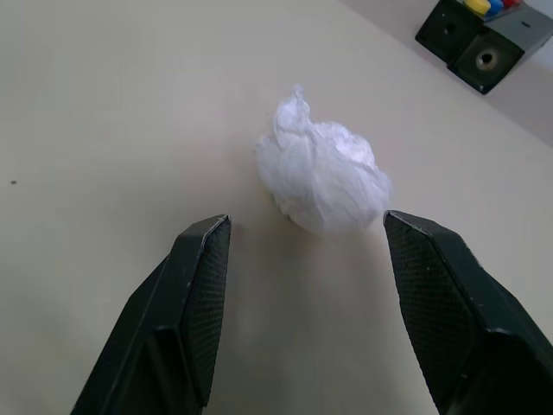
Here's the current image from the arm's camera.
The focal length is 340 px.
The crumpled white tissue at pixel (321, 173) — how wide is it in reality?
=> 4.3 cm
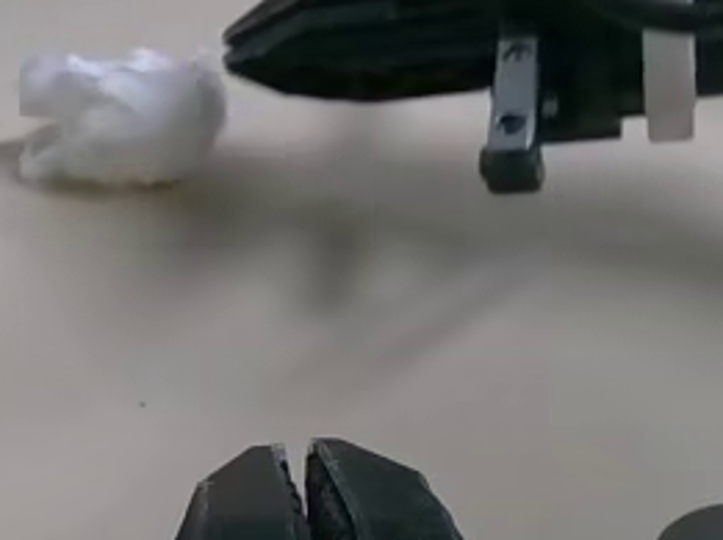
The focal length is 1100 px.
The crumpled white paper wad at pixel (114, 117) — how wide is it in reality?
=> 3.6 cm
